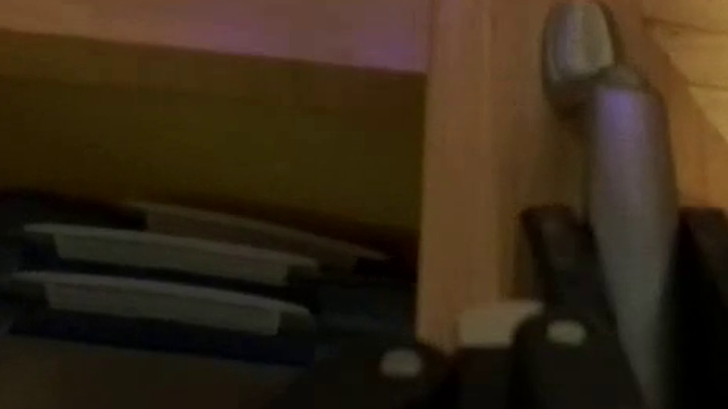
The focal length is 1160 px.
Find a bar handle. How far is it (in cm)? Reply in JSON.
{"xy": [629, 147], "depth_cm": 16.5}
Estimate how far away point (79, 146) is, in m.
0.310
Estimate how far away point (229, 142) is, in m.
0.305
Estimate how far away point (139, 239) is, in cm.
31.2
